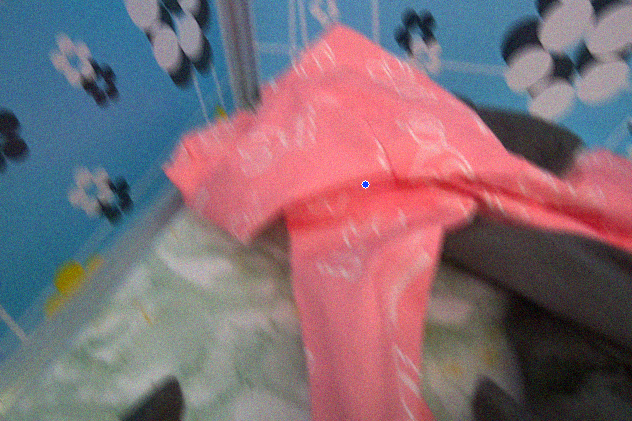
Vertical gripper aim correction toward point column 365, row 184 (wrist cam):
Up
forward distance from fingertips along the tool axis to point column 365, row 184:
14 centimetres
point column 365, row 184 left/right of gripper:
Right
